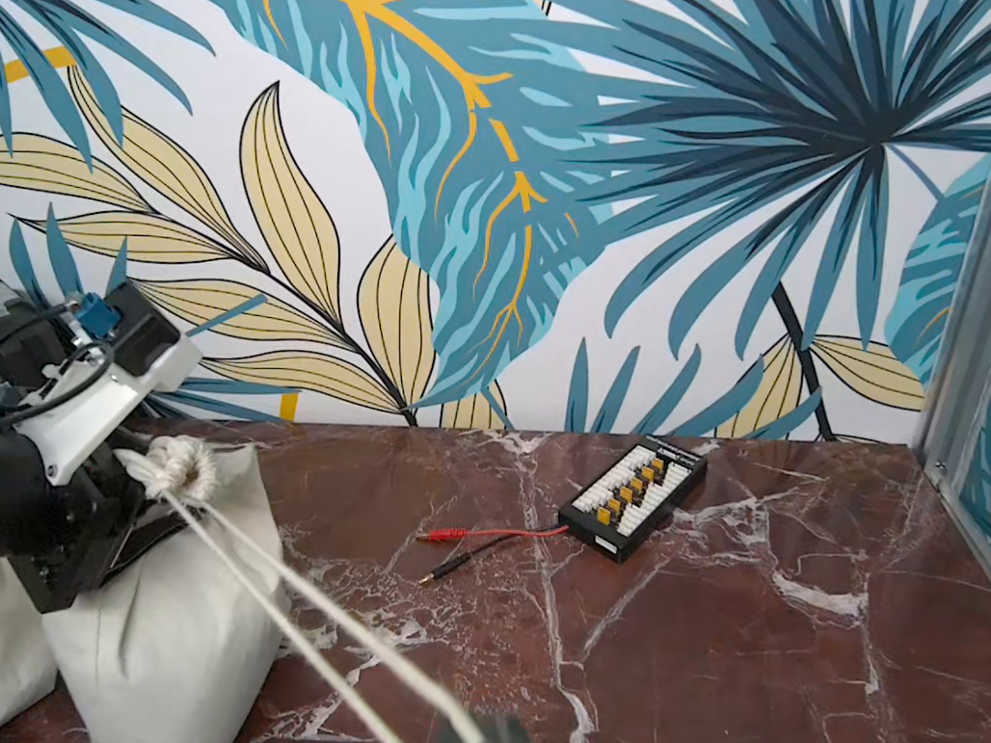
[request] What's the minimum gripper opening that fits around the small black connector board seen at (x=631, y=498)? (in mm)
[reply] 69 millimeters
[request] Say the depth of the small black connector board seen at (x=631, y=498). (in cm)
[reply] 58.4 centimeters
